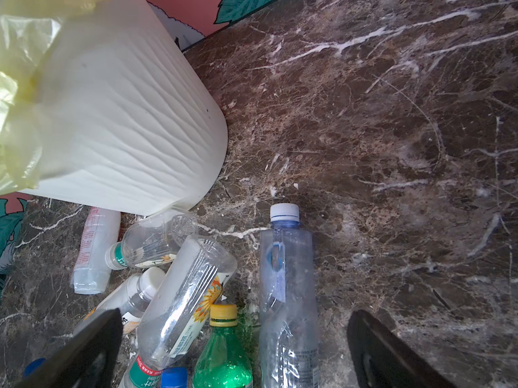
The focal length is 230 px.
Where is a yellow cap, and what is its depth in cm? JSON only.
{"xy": [223, 312], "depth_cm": 24.6}
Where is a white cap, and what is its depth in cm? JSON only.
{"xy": [282, 211], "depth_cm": 24.8}
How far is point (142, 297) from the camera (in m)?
0.30
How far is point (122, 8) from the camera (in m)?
0.18
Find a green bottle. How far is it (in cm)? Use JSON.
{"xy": [223, 368], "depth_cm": 22.4}
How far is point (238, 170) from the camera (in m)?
0.34
